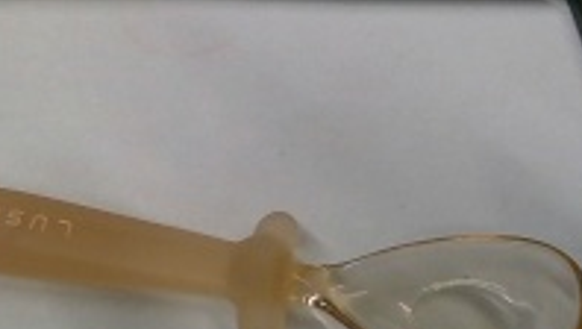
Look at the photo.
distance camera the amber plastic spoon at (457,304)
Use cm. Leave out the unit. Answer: 12.8
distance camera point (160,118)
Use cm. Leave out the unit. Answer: 15.4
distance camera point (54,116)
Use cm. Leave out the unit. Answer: 15.5
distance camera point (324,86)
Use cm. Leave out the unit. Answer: 15.8
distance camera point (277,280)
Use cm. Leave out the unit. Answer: 12.1
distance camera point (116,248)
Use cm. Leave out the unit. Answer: 12.2
